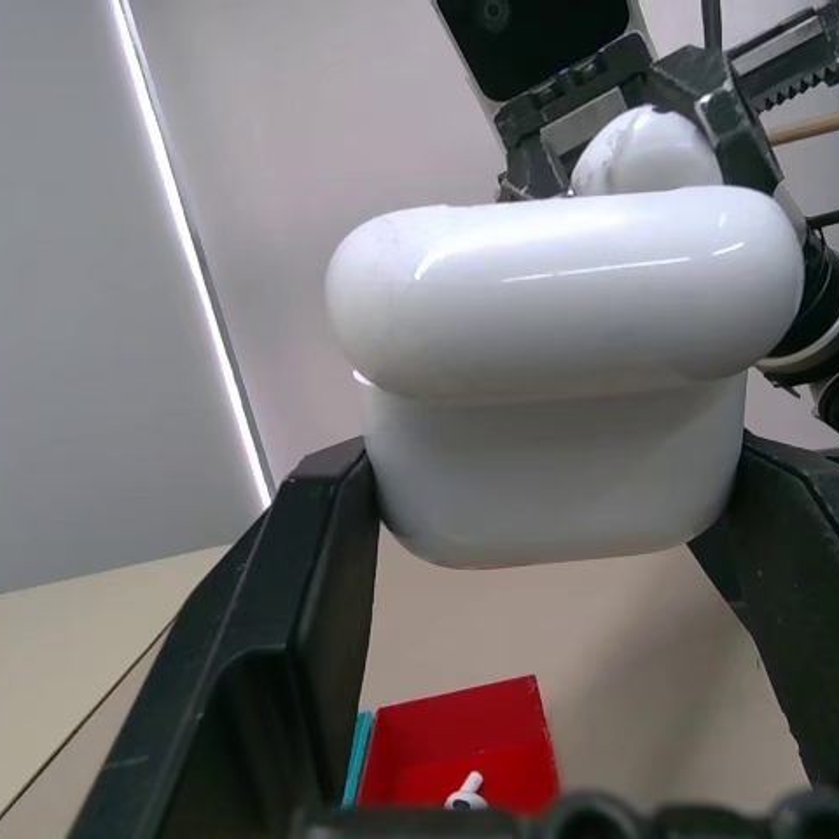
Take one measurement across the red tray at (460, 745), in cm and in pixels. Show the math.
True size ≈ 7.6 cm
Edge pixels: (369, 745), (551, 745)
Size in the image = 551 - 369 = 182 px
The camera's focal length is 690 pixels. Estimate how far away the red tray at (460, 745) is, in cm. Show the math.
Depth = focal length × true size / size in the image = 690 × 7.6 / 182 = 28.8 cm
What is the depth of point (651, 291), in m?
0.07
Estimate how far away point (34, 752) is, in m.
0.38
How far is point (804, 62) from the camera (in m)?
0.13
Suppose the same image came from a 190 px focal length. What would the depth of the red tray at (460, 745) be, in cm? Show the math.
Depth = focal length × true size / size in the image = 190 × 7.6 / 182 = 7.9 cm
